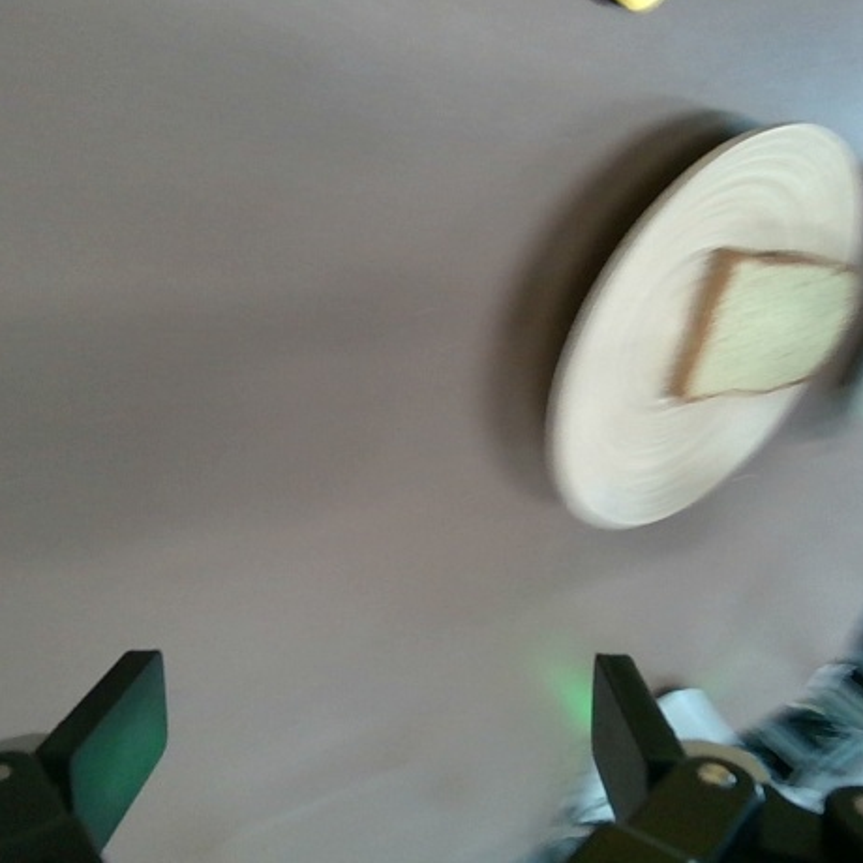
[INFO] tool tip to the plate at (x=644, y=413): 41 centimeters
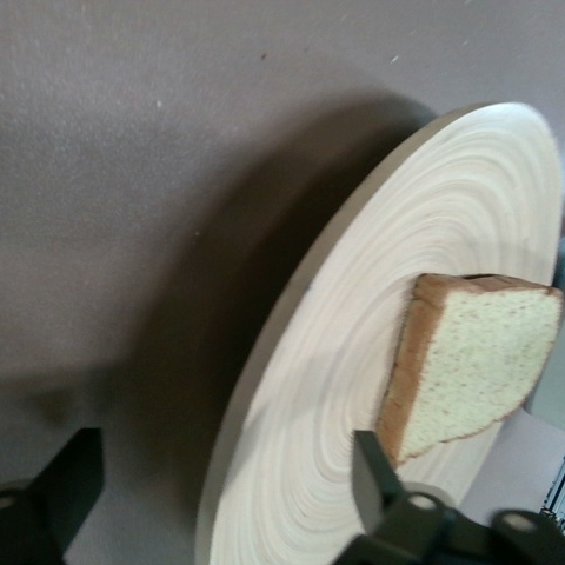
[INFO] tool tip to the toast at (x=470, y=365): 17 centimeters
